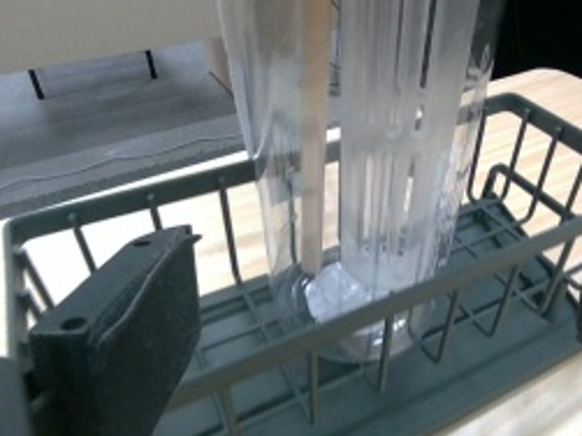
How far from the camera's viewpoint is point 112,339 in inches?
2.72

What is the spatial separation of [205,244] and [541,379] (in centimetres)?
20.5

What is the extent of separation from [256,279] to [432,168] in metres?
0.128

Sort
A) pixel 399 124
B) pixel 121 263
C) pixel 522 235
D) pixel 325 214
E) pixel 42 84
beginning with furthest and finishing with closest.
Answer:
pixel 42 84, pixel 522 235, pixel 325 214, pixel 399 124, pixel 121 263

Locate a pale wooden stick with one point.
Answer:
(316, 112)

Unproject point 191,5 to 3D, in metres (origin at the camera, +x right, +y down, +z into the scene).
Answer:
(-0.285, -0.617, 1.492)

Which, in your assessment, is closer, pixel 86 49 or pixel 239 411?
pixel 239 411

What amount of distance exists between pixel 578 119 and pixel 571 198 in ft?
0.806

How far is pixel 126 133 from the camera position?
1.840 meters

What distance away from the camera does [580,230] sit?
0.171 meters

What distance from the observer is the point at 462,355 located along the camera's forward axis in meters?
0.224

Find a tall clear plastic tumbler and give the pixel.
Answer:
(381, 147)

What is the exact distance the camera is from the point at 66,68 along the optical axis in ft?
7.557

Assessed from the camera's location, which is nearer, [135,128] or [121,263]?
[121,263]

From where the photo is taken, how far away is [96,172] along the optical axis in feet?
5.372

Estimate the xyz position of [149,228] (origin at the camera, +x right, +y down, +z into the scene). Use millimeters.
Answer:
(-91, 7, 339)

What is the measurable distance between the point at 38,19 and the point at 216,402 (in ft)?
4.733

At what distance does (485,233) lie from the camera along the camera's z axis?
260 millimetres

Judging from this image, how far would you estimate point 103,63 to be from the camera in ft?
7.647
